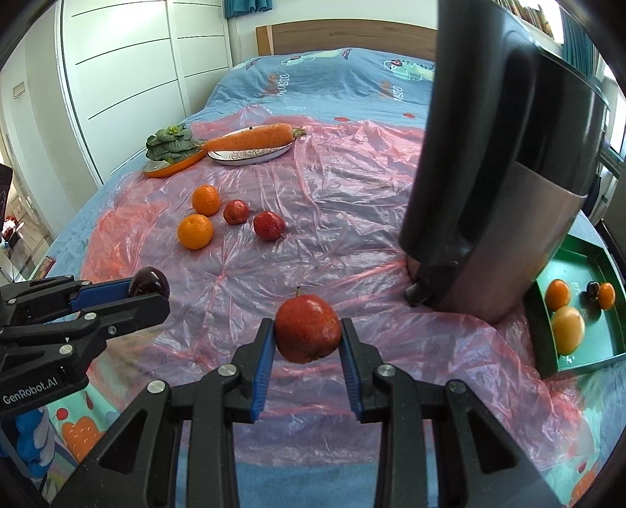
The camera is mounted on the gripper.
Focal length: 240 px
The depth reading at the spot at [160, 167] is 46 cm.
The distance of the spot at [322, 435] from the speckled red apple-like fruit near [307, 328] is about 10 cm.
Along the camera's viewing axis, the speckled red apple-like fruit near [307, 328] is 10 cm out.
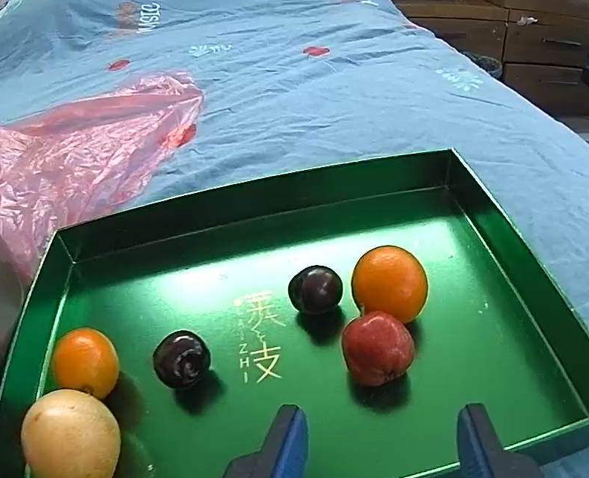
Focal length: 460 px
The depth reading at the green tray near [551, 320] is 20 cm.
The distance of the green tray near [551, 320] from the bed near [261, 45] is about 65 cm.
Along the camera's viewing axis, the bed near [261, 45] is 71 cm out.
